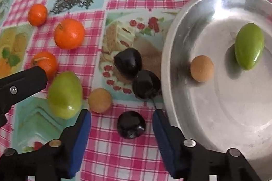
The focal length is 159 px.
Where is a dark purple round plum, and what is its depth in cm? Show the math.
Position in the image: (131, 124)
Edge pixels: (116, 128), (145, 121)
Apparent size = sqrt((145 - 116)^2 + (128 - 121)^2) = 30 px
Actual size ≈ 2.8 cm
Distance from the camera = focal length * actual size / apparent size = 159 * 2.8 / 30 = 14.8 cm
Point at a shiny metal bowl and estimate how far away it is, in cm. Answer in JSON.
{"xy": [175, 39], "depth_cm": 14.4}
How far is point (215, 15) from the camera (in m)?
0.165
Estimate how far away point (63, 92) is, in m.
0.150
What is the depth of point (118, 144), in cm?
15.5
